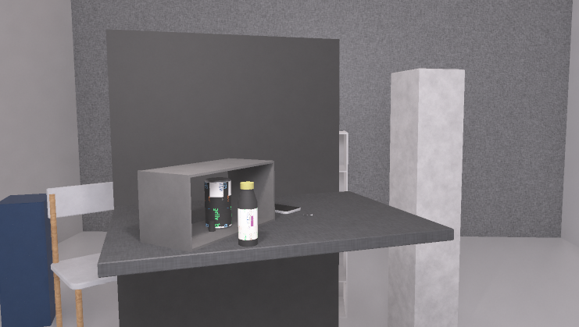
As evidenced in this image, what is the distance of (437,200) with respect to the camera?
2.316m

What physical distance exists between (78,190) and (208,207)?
156.7cm

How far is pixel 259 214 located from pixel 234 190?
101 millimetres

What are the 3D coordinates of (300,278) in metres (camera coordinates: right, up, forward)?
(0.043, -0.455, 1.801)

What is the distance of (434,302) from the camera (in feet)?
7.776

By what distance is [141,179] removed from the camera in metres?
1.009

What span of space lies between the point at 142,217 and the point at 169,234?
89 mm

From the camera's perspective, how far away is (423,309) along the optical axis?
2353 millimetres

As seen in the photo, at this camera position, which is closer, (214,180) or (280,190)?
(214,180)

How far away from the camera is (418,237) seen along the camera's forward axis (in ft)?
3.631

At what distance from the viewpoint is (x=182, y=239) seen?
96.1 centimetres

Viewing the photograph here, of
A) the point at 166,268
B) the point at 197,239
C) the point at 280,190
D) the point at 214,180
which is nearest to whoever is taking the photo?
the point at 166,268

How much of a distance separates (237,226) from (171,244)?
0.678ft

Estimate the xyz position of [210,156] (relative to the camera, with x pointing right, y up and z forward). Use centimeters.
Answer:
(-28.7, 2.6, 164.2)

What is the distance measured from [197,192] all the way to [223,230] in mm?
564

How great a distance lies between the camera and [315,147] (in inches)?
69.48

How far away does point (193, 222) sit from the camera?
3.976 feet

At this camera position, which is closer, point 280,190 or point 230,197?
point 230,197

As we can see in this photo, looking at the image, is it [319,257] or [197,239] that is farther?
[319,257]

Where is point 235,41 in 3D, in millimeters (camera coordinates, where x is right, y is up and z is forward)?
(-195, 440, 1628)

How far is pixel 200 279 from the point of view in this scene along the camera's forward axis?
167.6 cm

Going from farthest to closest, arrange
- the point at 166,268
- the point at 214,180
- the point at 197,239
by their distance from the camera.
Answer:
the point at 214,180 → the point at 197,239 → the point at 166,268

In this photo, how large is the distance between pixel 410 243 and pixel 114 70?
1.097 m
